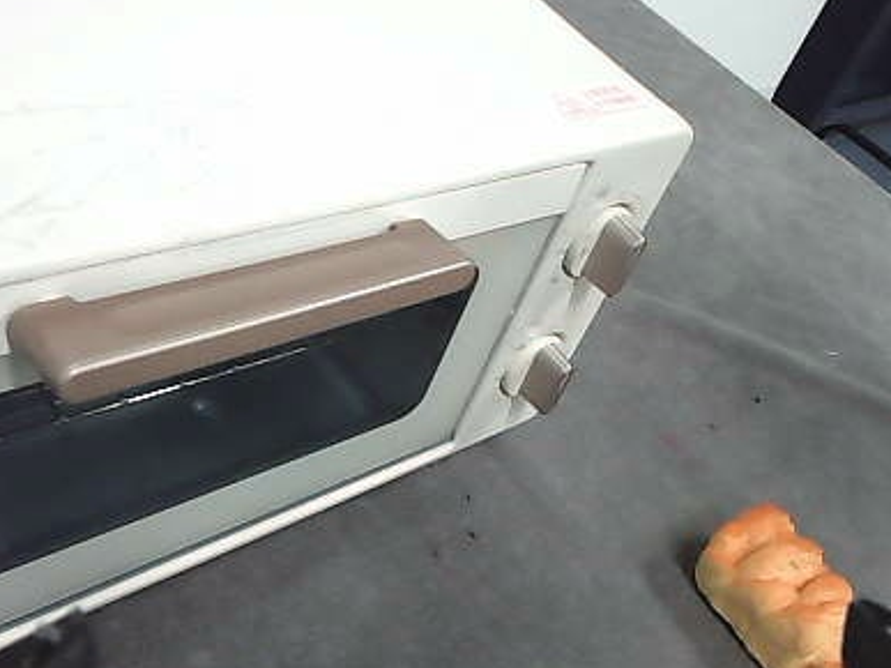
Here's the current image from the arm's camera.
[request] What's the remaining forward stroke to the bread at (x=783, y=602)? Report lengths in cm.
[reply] ~32.2 centimeters
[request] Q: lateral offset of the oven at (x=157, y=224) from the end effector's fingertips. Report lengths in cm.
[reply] left: 8.2 centimeters
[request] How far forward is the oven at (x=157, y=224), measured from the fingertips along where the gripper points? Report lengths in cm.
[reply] ~16.1 centimeters
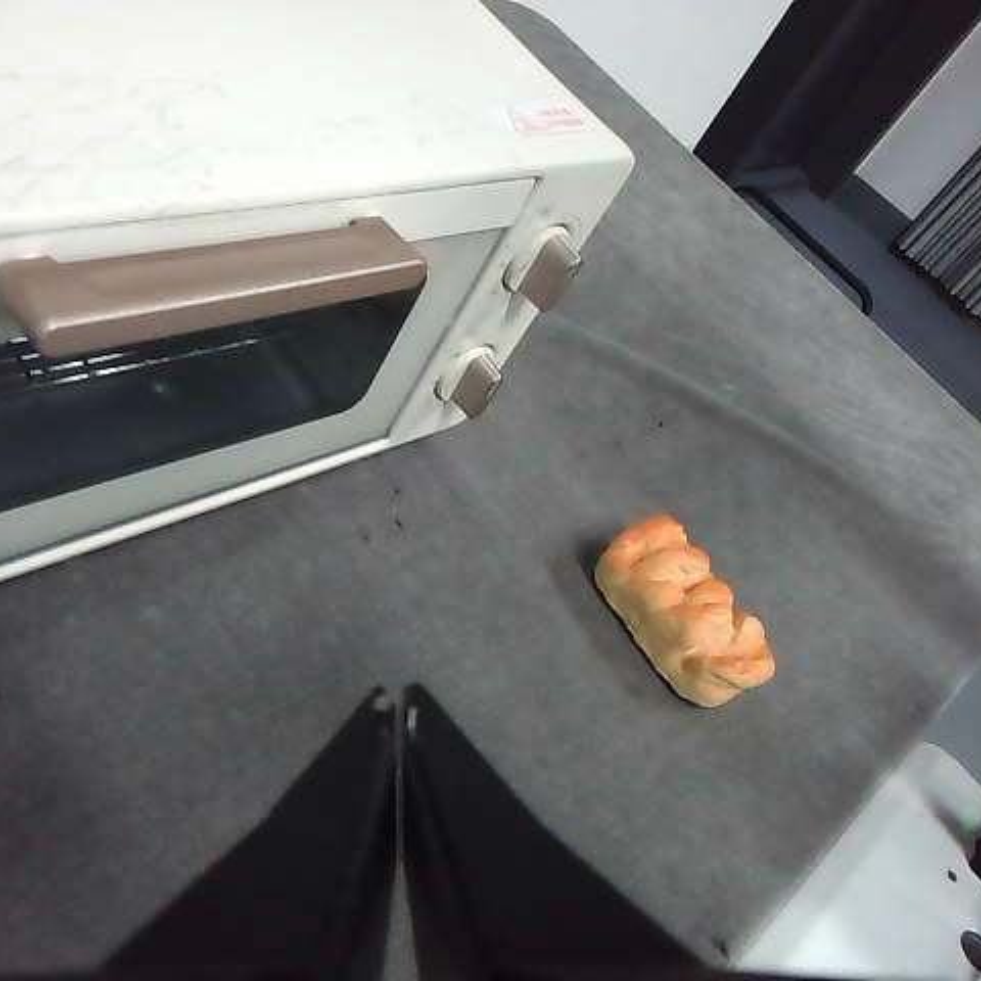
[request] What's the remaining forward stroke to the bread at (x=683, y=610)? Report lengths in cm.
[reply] ~33.0 centimeters
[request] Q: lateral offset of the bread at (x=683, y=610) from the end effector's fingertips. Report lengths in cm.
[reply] right: 14.8 centimeters
